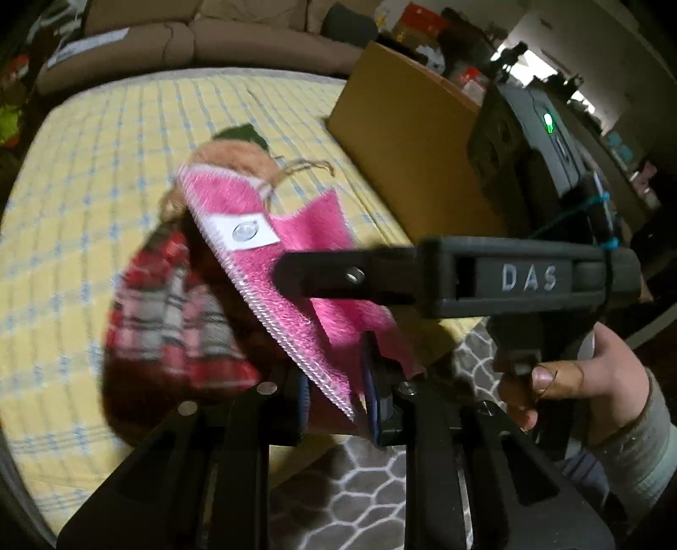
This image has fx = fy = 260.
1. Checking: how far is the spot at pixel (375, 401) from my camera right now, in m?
0.074
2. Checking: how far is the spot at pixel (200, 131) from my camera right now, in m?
0.241
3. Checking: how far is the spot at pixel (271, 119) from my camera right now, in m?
0.303
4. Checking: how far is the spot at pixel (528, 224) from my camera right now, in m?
0.096
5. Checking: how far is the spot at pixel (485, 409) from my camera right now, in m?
0.065
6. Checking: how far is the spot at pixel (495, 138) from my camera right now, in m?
0.106
